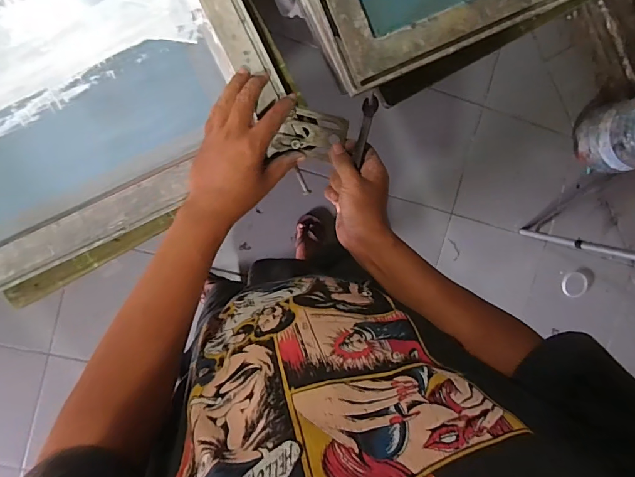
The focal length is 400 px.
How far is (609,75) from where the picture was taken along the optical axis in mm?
1352

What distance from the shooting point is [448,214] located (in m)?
1.394

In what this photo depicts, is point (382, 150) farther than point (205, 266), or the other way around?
point (382, 150)

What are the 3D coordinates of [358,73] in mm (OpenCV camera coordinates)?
(42, -167, 407)

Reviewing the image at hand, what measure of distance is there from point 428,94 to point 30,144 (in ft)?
3.775

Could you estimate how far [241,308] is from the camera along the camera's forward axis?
432mm

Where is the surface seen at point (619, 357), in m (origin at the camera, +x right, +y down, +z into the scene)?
(1.310, 0.516, 1.635)

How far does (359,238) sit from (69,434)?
294 millimetres

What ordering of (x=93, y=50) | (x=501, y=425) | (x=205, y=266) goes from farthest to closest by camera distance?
(x=93, y=50)
(x=205, y=266)
(x=501, y=425)

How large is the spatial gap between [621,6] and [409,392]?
160.4 centimetres

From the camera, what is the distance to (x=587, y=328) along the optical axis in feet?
5.075

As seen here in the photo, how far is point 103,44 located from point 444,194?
47.58 inches

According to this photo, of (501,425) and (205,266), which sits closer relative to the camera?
(501,425)

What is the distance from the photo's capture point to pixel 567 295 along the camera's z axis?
1.510 m

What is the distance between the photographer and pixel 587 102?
4.497 feet

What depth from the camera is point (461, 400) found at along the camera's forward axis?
26.2 centimetres

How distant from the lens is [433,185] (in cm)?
144.0

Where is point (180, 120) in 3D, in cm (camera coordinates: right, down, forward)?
(-15.3, -13.3, 47.5)

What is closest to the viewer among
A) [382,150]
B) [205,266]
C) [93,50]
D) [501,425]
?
[501,425]

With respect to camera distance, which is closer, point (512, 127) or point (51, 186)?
point (51, 186)

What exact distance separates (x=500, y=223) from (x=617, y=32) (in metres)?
0.748

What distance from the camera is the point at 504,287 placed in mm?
1531

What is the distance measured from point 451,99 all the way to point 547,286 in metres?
0.817
